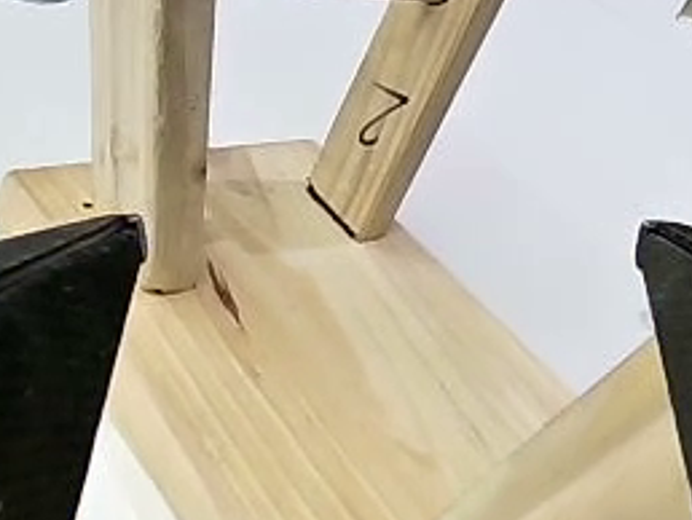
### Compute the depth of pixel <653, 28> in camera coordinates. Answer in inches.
Looking through the camera, pixel <653, 28> is about 35.9 in away.

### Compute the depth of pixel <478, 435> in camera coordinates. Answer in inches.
Looking through the camera, pixel <478, 435> is about 10.2 in away.

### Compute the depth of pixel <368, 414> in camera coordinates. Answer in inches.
Looking through the camera, pixel <368, 414> is about 9.8 in away.

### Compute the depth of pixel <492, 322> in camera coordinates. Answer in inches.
Looking through the camera, pixel <492, 322> is about 12.3 in away.

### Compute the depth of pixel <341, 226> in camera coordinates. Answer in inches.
Looking through the camera, pixel <341, 226> is about 12.8 in away.

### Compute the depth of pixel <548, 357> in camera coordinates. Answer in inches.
Looking through the camera, pixel <548, 357> is about 13.9 in away.

